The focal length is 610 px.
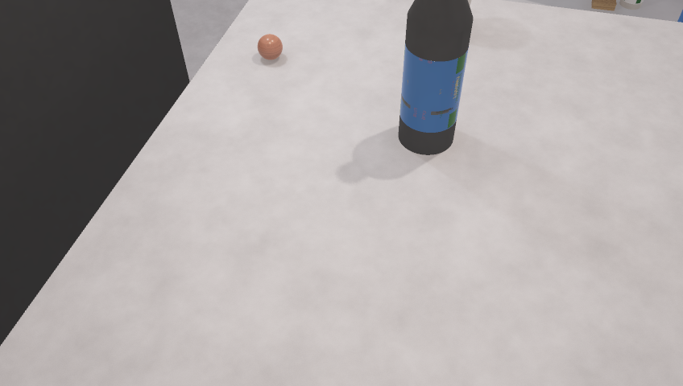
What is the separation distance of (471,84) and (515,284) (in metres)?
0.363

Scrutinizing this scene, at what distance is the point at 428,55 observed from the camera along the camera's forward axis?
2.309 ft

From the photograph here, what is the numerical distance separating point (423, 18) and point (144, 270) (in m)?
0.424

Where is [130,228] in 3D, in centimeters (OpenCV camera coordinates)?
(-25.5, 4.3, 73.6)

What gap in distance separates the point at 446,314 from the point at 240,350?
0.721ft

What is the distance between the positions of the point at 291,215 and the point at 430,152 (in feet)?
0.685

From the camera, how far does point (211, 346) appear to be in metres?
0.628

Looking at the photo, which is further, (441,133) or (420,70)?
(441,133)

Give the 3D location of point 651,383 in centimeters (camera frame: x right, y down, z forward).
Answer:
(30.2, 18.7, 59.5)

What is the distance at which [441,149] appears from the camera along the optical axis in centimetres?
81.6

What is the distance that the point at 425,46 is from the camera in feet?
2.288

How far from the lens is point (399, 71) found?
0.944 meters

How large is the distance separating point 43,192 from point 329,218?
1.811 ft

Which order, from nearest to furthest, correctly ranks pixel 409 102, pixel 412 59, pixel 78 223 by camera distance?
pixel 412 59, pixel 409 102, pixel 78 223

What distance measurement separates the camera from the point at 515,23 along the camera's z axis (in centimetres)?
103.3

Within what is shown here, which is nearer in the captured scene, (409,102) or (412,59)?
(412,59)

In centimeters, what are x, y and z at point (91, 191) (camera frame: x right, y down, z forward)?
(-47.0, -0.2, 114.5)

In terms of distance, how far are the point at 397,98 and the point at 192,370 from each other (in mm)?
488

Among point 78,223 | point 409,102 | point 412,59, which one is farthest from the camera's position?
point 78,223

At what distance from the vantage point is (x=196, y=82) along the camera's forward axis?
0.932 metres

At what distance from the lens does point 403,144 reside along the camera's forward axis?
2.717ft

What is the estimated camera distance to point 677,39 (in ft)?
3.262
